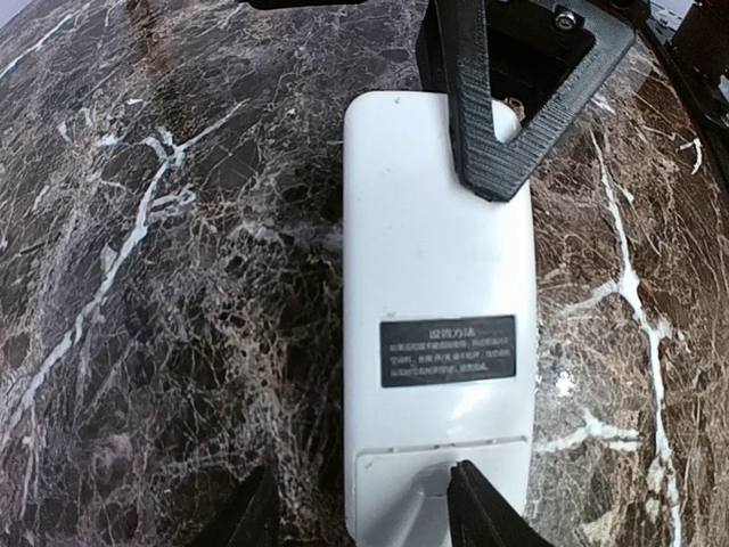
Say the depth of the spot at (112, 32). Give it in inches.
Around 8.7 in.
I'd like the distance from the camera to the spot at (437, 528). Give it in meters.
Around 0.091 m.
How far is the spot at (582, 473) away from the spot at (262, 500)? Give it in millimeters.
Around 113 mm.
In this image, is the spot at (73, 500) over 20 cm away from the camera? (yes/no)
No.
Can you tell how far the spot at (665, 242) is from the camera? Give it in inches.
Around 6.3 in.
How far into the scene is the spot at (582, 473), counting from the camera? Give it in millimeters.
Around 113 mm.
